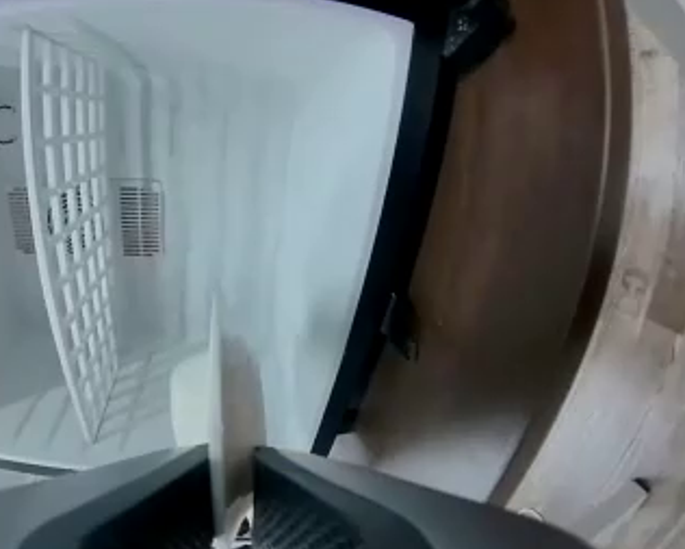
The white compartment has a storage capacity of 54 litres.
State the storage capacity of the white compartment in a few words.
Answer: 54 litres
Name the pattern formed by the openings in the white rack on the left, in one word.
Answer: Grid
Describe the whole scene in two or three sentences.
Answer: A dark gripper holds a thin, pale object in front of the white interior of what looks like an open fridge, which has a white lattice rack inside. To the right are a black edge, a smooth brown surface and a light wood-look floor.
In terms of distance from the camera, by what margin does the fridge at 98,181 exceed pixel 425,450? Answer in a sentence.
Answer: Along the depth axis, the fridge at 98,181 lies beyond pixel 425,450 by 39 mm.
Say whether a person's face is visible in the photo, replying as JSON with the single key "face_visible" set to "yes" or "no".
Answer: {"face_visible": "no"}
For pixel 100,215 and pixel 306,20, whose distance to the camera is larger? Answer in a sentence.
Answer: Ranking pixel 100,215 and pixel 306,20 by depth, the farther comes out as pixel 100,215.
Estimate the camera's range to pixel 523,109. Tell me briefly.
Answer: The z-distance from the camera to pixel 523,109 is 163 mm.
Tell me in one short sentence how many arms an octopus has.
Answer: An octopus has eight arms.
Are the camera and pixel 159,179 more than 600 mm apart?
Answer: no
